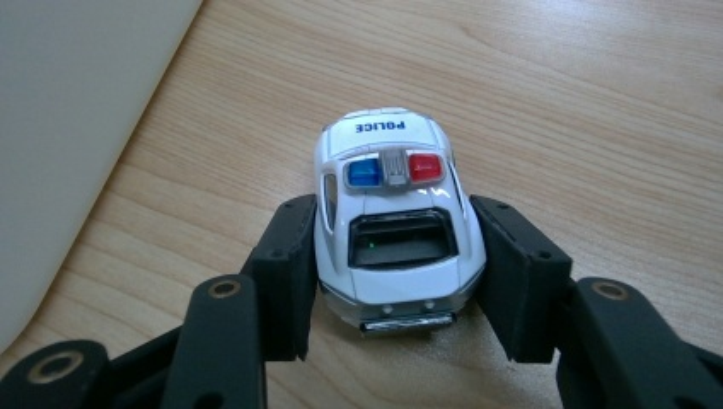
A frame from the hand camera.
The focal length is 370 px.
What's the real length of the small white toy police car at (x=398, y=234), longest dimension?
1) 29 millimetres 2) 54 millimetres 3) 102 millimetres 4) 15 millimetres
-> 2) 54 millimetres
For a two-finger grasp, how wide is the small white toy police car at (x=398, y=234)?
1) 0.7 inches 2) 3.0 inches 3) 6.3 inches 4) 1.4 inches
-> 4) 1.4 inches
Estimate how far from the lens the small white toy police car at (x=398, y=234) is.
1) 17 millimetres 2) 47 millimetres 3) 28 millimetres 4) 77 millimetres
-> 4) 77 millimetres
